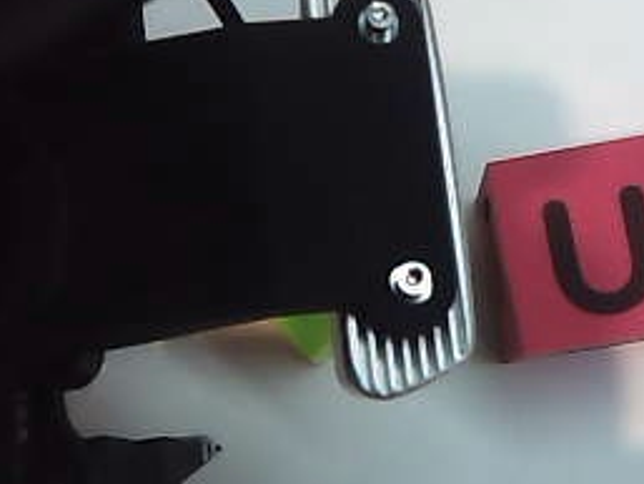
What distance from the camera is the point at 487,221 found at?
30.8 centimetres

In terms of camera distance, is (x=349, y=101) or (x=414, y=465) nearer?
(x=349, y=101)

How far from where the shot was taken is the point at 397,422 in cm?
33.3

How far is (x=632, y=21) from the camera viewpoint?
344 millimetres

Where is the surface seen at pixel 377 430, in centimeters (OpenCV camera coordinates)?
(1.6, 5.6, 33.3)

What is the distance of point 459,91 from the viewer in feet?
1.13

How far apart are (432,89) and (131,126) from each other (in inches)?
1.95

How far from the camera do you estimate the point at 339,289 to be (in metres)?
0.18

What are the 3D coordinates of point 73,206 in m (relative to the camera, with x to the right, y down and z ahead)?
(-0.040, -0.006, 0.189)

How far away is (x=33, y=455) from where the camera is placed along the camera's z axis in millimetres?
200

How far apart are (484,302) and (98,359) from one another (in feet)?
0.51

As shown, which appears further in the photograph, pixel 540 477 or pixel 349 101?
pixel 540 477

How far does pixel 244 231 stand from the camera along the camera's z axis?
0.18 meters

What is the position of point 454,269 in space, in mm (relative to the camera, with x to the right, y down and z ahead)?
(21, 4, 183)

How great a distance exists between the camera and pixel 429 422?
0.33 metres

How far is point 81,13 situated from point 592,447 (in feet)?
0.82

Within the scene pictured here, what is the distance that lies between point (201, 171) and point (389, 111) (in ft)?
0.10

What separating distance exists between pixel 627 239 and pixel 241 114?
133 mm

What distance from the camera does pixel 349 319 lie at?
183mm

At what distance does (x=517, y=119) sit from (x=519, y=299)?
7.9 cm
